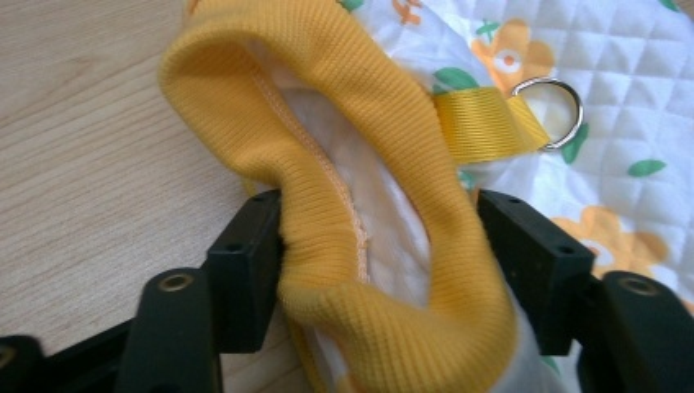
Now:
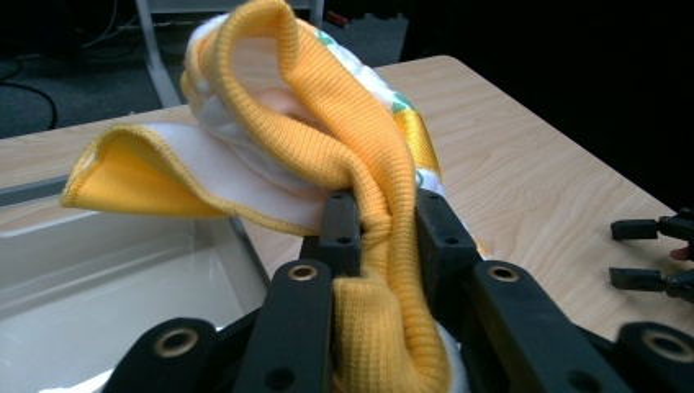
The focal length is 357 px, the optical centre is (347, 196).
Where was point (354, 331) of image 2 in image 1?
moved
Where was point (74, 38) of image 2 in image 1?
out of view
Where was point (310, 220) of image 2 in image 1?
moved
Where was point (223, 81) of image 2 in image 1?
moved
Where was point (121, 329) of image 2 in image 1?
out of view
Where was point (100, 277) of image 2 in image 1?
out of view
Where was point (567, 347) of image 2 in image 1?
on the gripper
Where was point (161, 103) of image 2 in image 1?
out of view
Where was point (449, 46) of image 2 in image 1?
out of view
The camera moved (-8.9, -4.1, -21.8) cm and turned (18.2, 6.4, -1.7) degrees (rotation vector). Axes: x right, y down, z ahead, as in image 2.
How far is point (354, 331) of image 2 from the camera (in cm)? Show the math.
Match in image 1: it moved, so can't triangulate
Depth by eye ≈ 6.9 cm
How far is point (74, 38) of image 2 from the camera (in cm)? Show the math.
Match in image 1: out of view, so can't triangulate
Depth by eye ≈ 119.7 cm
